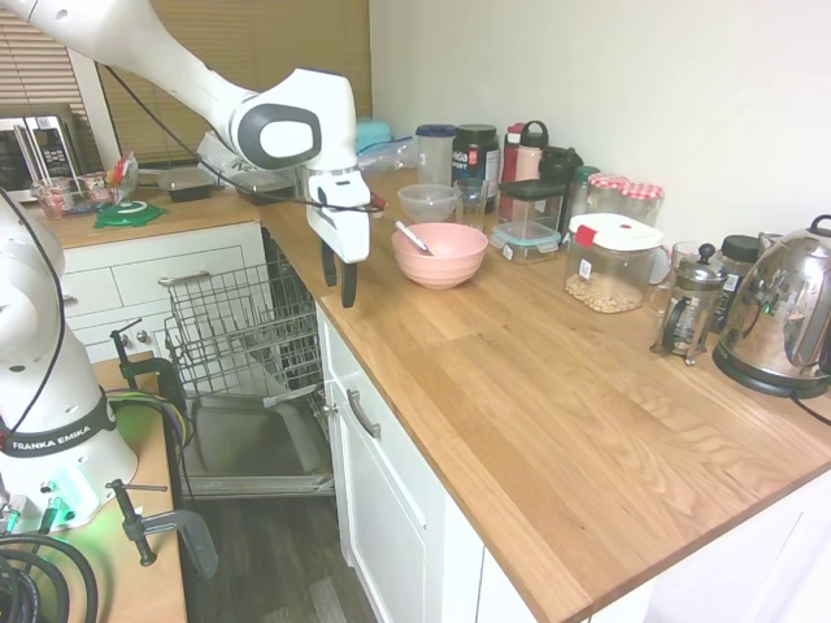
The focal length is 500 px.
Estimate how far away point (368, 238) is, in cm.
73.9
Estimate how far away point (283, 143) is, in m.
0.665
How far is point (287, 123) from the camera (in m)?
0.657
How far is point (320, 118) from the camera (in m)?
0.687
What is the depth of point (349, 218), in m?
0.720
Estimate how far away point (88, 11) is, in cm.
50.9
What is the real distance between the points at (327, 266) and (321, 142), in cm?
24.4
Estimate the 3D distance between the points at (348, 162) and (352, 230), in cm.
10.3
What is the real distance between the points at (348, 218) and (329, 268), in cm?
18.4
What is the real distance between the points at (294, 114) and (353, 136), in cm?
10.3
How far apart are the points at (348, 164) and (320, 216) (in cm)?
11.3
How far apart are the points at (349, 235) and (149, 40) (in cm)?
32.8
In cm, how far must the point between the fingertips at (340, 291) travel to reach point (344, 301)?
4.8
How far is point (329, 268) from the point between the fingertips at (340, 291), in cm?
5.0
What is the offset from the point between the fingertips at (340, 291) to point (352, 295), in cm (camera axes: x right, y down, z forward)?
2.6, 0.8, -4.3
